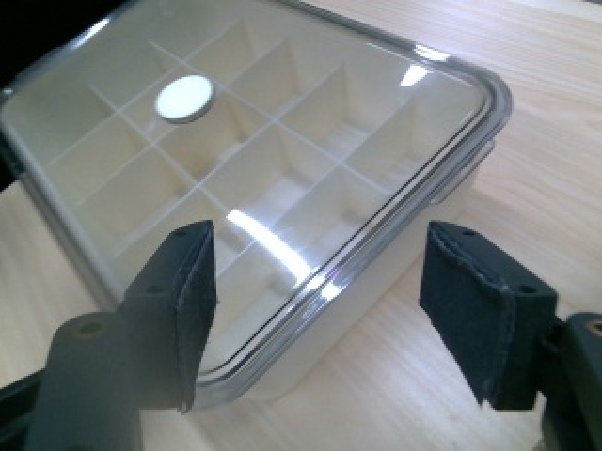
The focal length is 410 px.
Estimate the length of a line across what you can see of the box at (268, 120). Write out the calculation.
Real size ≈ 20.9 cm
Opposite edges: (91, 292), (366, 27)
Apparent size = √((366 − 91)² + (292 − 27)²) = 382 px
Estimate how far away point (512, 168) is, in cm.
25.5
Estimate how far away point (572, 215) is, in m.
0.231
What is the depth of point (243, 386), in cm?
15.2
